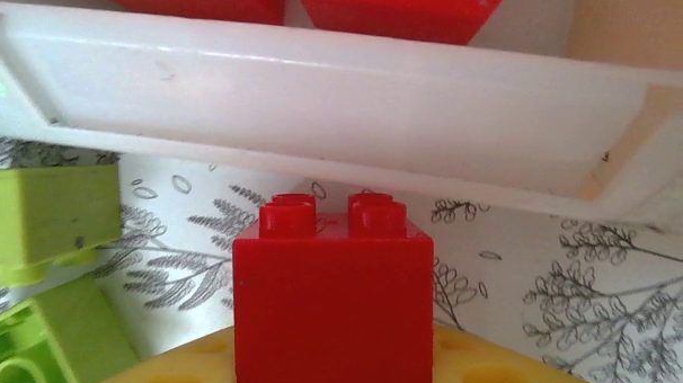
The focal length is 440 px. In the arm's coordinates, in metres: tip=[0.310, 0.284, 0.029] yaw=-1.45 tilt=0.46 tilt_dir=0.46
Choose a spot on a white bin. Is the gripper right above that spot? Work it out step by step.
White bin: pixel (300, 96)
Going straight down, the gripper lands at: (331, 347)
Error right in the image ≈ 0.001 m
Error up in the image ≈ 0.048 m
Image right, in the arm's axes = (cos(yaw), sin(yaw)) = (cos(-1.45), sin(-1.45)) = (0.121, -0.993)
Image up, in the arm's axes = (-sin(yaw), cos(yaw)) = (0.993, 0.121)
Move = error right · image right + error up · image up = 0.001 · (0.121, -0.993) + 0.048 · (0.993, 0.121) = (0.048, 0.005) m
Target = tip + move = (0.310, 0.284) + (0.048, 0.005) = (0.358, 0.289) m
Distance to move = √(0.048² + 0.005²) = 0.048 m
Lined up (within 0.02 m)? 0.048 ≥ 0.02, so no
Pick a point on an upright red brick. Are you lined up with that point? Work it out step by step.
Upright red brick: pixel (334, 315)
Going straight down, the gripper lands at: (331, 347)
Error right in the image ≈ 0.005 m
Error up in the image ≈ 0.016 m
Image right, in the arm's axes = (cos(yaw), sin(yaw)) = (cos(-1.45), sin(-1.45)) = (0.121, -0.993)
Image up, in the arm's axes = (-sin(yaw), cos(yaw)) = (0.993, 0.121)
Move = error right · image right + error up · image up = 0.005 · (0.121, -0.993) + 0.016 · (0.993, 0.121) = (0.016, -0.003) m
Target = tip + move = (0.310, 0.284) + (0.016, -0.003) = (0.326, 0.281) m
Distance to move = √(0.016² + (-0.003)²) = 0.016 m
Lined up (within 0.02 m)? 0.016 < 0.02, so yes
